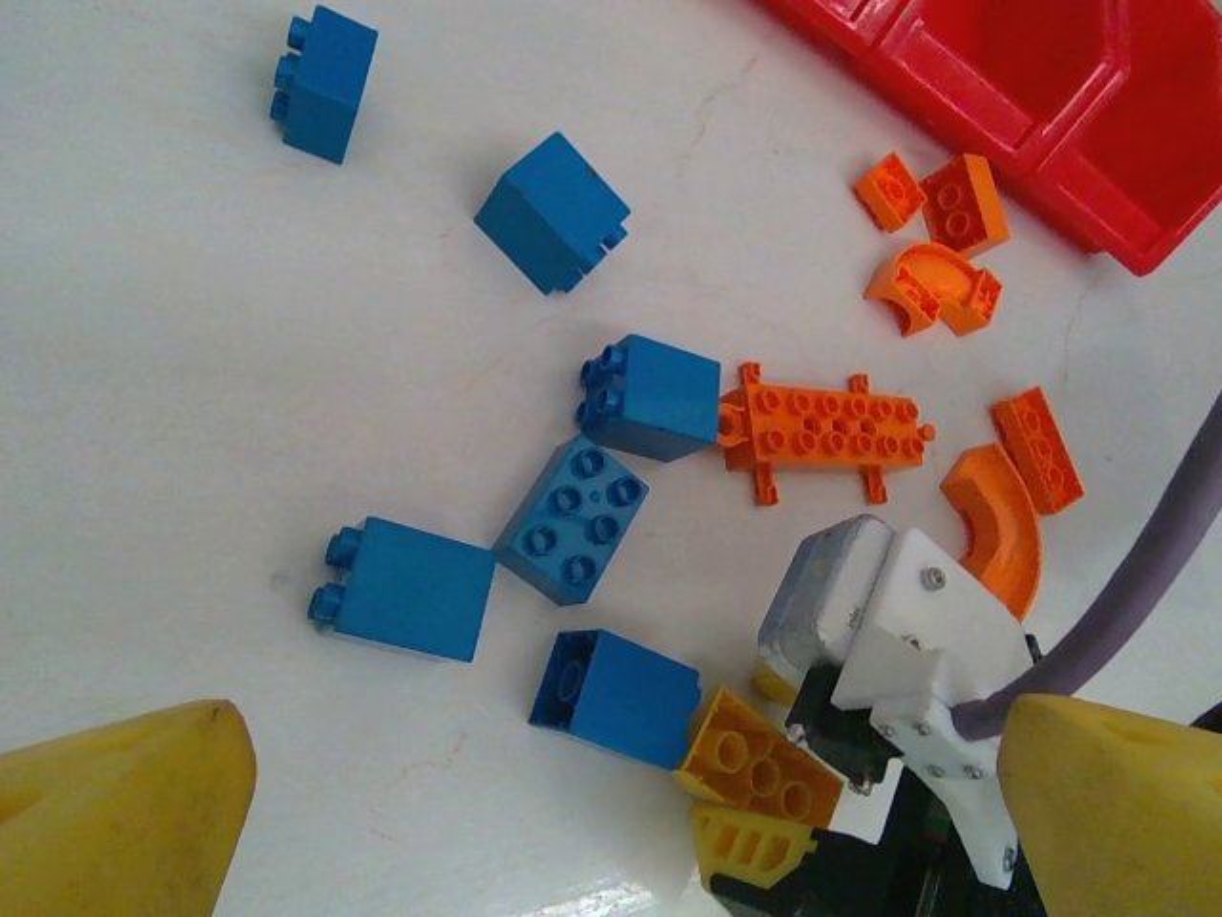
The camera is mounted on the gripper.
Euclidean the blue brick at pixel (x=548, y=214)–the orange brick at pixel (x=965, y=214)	0.25m
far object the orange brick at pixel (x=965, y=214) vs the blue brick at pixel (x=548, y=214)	the orange brick
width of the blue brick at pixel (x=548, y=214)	0.04m
